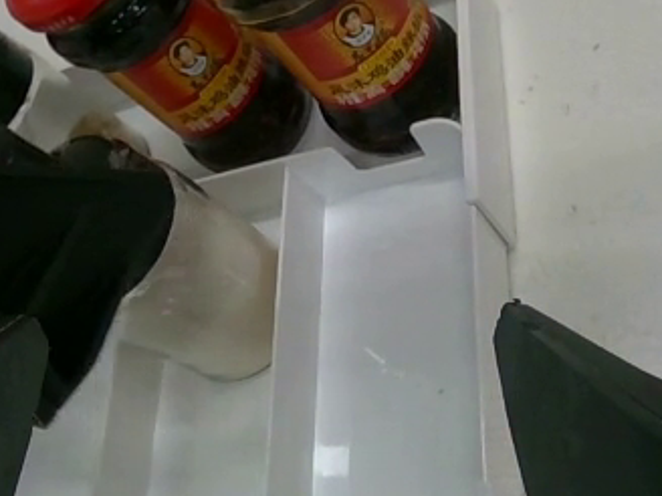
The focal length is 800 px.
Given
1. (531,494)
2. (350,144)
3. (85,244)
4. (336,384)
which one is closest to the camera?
(531,494)

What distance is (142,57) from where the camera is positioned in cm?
30.1

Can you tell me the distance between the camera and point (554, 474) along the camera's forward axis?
120mm

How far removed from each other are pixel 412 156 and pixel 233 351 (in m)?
0.109

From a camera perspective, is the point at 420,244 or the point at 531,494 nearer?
the point at 531,494

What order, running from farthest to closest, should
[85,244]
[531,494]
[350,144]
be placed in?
[350,144] > [85,244] > [531,494]

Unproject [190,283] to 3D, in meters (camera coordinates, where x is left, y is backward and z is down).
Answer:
(0.050, -0.281, 0.012)

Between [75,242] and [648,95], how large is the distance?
0.715 ft

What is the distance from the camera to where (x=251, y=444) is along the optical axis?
322mm

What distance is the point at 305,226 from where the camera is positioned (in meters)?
0.331

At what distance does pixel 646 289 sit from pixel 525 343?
16.1 centimetres

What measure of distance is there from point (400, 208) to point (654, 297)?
0.344 ft

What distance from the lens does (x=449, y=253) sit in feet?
1.028

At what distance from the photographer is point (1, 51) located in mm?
345

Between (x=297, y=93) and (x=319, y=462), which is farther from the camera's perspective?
(x=297, y=93)

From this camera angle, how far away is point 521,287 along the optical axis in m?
0.297

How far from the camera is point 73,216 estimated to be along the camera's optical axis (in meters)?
0.211

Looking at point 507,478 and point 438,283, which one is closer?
point 507,478

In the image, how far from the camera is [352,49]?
0.282 metres

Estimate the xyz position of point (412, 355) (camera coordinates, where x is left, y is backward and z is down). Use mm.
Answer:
(-31, -303, 41)

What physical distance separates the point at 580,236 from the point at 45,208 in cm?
18.9

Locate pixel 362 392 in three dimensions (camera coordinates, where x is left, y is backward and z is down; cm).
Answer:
(-1.2, -30.7, 5.5)

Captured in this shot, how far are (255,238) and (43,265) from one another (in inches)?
5.14
